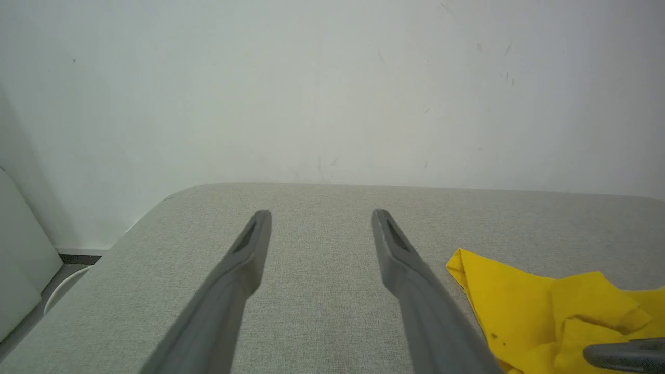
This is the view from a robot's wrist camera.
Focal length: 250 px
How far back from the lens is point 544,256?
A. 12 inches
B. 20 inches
A. 12 inches

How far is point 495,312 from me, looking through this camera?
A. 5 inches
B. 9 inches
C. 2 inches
B. 9 inches

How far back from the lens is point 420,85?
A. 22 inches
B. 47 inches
A. 22 inches

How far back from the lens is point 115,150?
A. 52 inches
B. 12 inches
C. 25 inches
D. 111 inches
C. 25 inches

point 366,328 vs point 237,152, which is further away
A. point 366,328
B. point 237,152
B. point 237,152

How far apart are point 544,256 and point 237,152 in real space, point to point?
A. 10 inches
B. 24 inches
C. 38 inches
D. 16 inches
B. 24 inches

